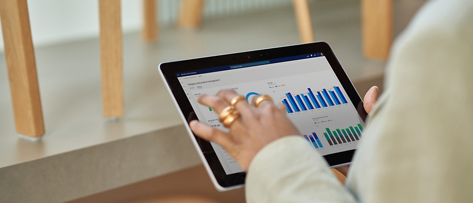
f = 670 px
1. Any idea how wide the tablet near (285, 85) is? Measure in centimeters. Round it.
25 centimeters
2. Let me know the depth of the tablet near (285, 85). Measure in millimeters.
872 millimeters
